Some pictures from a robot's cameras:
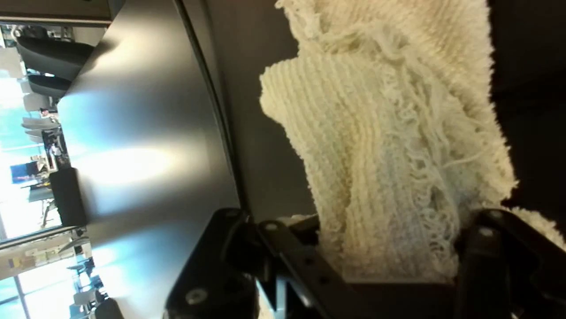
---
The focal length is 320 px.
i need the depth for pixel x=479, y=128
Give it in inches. 5.0 inches
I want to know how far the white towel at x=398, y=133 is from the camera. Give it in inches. 5.0 inches
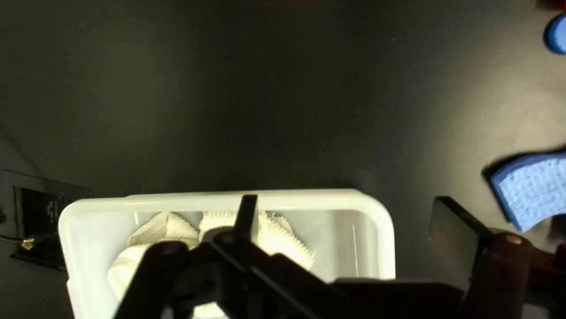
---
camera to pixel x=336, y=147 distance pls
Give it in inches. 14.2 inches
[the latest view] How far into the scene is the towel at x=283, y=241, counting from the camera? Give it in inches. 14.1 inches
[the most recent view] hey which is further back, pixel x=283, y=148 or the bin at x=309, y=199 pixel x=283, y=148
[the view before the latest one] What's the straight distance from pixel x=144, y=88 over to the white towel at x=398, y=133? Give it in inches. 18.9 inches
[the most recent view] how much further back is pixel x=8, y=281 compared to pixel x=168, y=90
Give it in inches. 5.3 inches
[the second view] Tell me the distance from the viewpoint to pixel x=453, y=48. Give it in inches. 12.3 inches
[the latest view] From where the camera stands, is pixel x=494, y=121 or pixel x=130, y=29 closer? pixel x=494, y=121
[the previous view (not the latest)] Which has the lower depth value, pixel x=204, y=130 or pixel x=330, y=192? pixel x=330, y=192
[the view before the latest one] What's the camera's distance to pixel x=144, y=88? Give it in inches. 20.2 inches
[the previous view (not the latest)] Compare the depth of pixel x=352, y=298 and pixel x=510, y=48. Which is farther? pixel x=510, y=48
